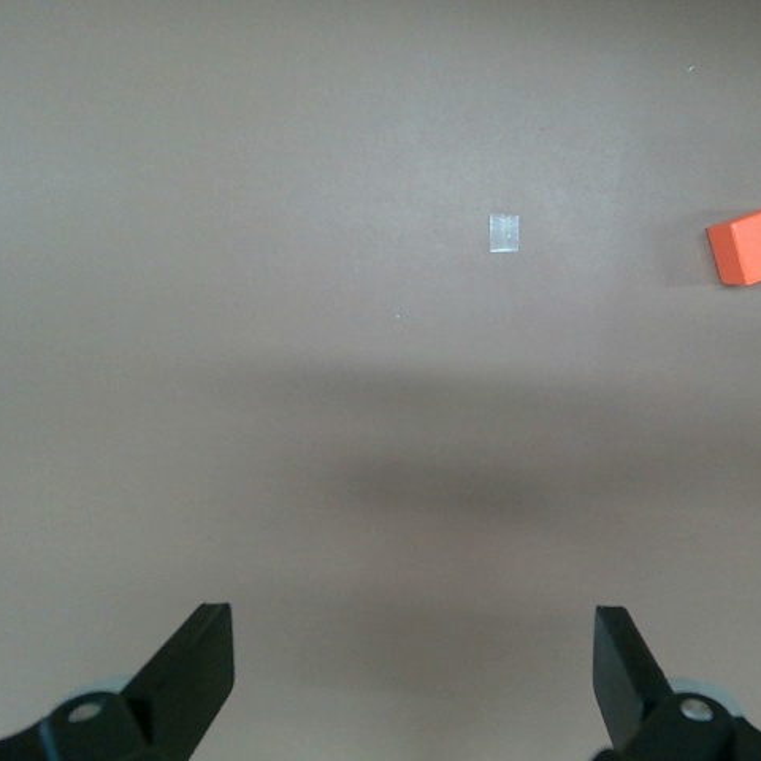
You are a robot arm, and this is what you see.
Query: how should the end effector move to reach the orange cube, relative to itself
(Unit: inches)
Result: From the current fingertip position, the orange cube is reached by moving 9 in right, 6 in up and 12 in forward.
